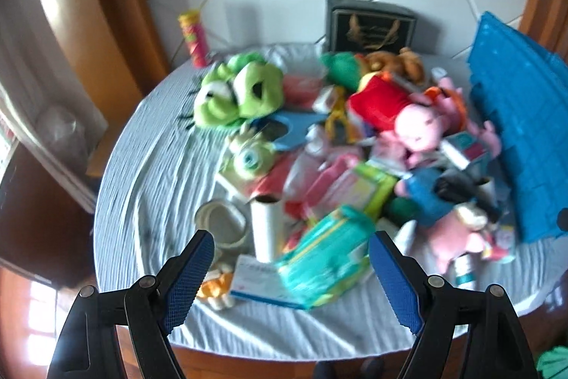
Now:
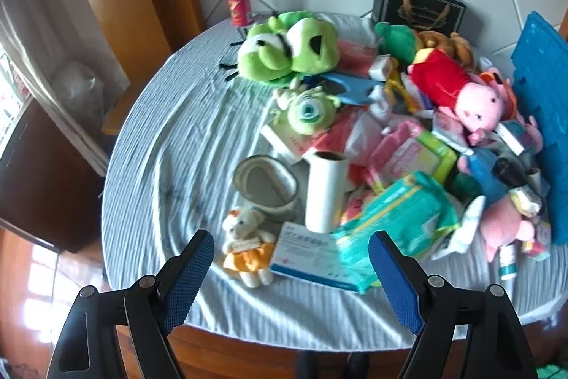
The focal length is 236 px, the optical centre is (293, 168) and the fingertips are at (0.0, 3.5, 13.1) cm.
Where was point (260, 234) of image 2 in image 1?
[219, 266]
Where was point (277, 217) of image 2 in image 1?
[232, 251]
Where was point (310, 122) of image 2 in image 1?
[251, 169]
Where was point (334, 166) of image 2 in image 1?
[269, 208]
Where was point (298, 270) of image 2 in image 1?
[252, 294]
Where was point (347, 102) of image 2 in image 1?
[281, 149]
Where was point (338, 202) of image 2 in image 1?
[279, 236]
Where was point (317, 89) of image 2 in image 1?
[257, 137]
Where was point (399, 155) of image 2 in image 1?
[335, 188]
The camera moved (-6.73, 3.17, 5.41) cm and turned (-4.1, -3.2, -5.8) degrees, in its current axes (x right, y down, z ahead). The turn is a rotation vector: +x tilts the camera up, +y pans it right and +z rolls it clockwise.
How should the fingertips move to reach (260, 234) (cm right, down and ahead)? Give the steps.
Match in image 1: (219, 266)
Lens distortion: too large to triangulate
Estimated depth: about 30.1 cm
Right of the camera: about -4.4 cm
Down from the camera: about 8.7 cm
From the fingertips = (right, down, depth) - fingertips = (-4.4, 8.7, 30.1) - (0.0, 3.5, 13.1) = (-4.4, 5.2, 17.0) cm
If I closed now, would that point be between the fingertips? no
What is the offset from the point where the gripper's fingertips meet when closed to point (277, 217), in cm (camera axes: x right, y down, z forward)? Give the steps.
Match in image 1: (232, 251)
Lens distortion: too large to triangulate
Estimated depth: about 31.7 cm
Right of the camera: about -2.3 cm
Down from the camera: about 6.7 cm
From the fingertips = (right, down, depth) - fingertips = (-2.3, 6.7, 31.7) - (0.0, 3.5, 13.1) = (-2.3, 3.2, 18.6) cm
If I closed now, would that point be between the fingertips? no
